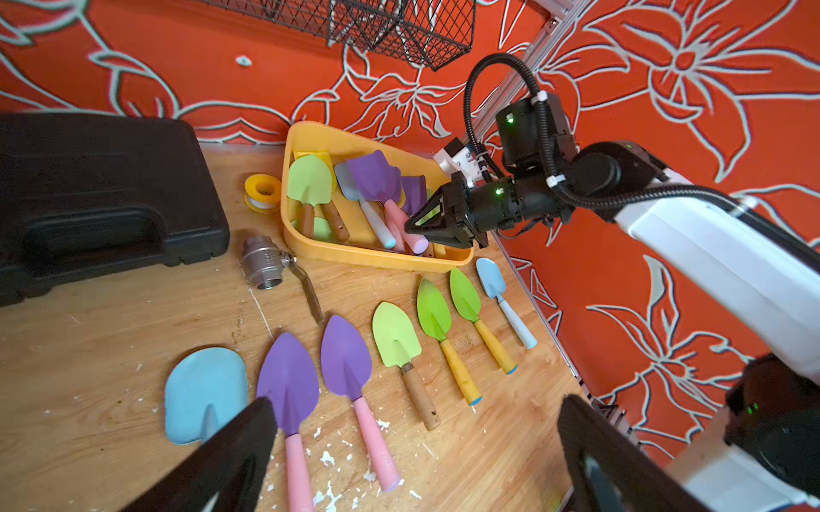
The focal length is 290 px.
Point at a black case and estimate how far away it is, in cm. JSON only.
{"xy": [88, 190], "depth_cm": 30.8}
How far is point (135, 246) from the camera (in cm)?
33.2
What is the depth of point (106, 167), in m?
0.33
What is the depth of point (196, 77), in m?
0.41
